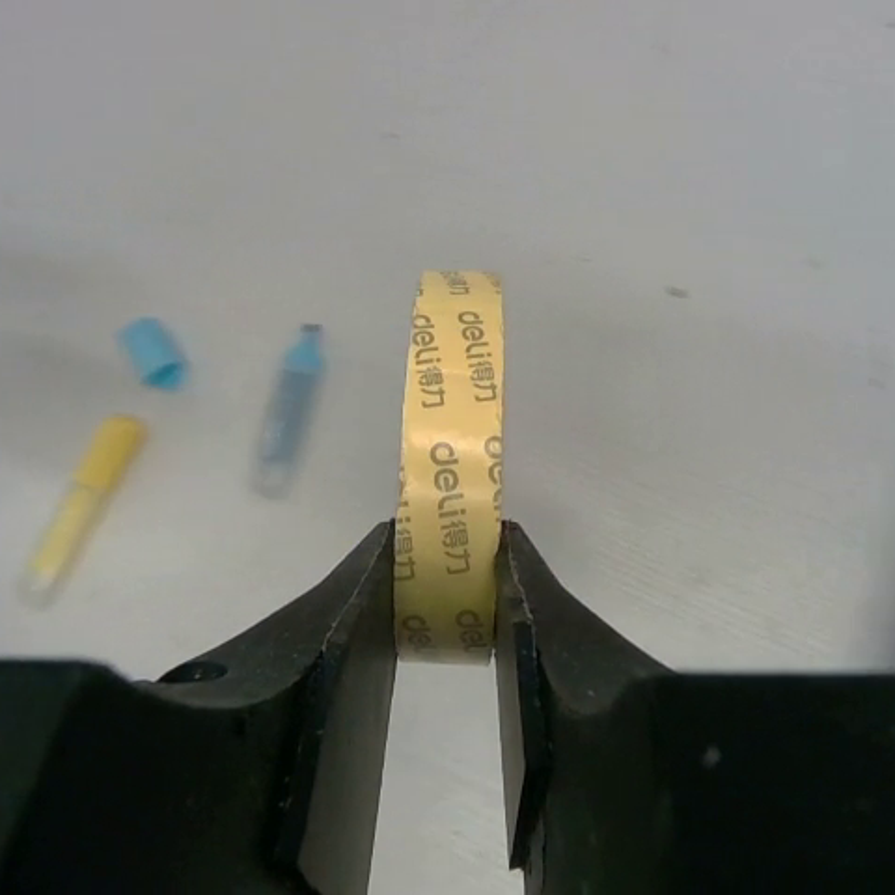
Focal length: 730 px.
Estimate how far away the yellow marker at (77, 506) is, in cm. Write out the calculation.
Real size: about 12.2 cm
Edge pixels: (26, 595), (130, 418)
Size in pixels = sqrt((130 - 26)^2 + (595 - 418)^2) = 205 px
Distance from the camera = focal length * real size / size in pixels = 730 * 12.2 / 205 = 43.4 cm
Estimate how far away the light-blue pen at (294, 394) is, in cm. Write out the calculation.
Real size: about 10.3 cm
Edge pixels: (265, 492), (315, 325)
Size in pixels = sqrt((315 - 265)^2 + (492 - 325)^2) = 174 px
Distance from the camera = focal length * real size / size in pixels = 730 * 10.3 / 174 = 43.2 cm
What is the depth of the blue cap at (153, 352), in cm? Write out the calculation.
Real size: about 4.6 cm
Edge pixels: (137, 322), (175, 390)
Size in pixels = sqrt((175 - 137)^2 + (390 - 322)^2) = 78 px
Distance from the camera = focal length * real size / size in pixels = 730 * 4.6 / 78 = 43.1 cm
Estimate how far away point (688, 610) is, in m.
0.36
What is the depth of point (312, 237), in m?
0.45
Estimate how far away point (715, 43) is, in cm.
43.5
